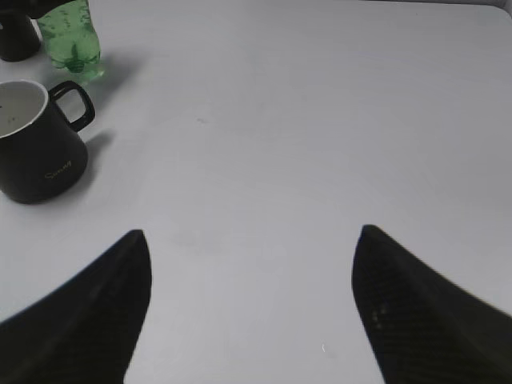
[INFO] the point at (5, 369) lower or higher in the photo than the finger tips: lower
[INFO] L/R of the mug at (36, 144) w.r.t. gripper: left
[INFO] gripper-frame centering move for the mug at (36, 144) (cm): 18.5 to the left, 4.3 down
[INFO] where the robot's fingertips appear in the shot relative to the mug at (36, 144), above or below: below
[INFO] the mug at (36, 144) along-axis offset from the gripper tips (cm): 23.0
